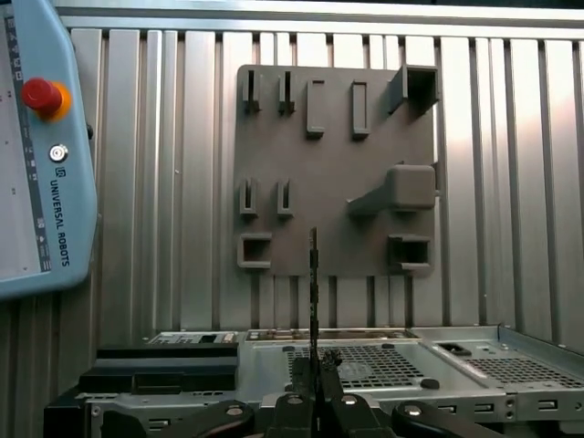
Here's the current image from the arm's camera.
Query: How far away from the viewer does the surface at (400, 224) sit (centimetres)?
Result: 37.1
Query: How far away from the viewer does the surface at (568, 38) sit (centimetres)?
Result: 40.1
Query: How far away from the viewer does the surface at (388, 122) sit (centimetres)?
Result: 37.5
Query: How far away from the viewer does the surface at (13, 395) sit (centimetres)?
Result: 34.8
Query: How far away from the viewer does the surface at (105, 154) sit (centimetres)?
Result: 36.8
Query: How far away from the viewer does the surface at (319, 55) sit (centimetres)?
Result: 38.4
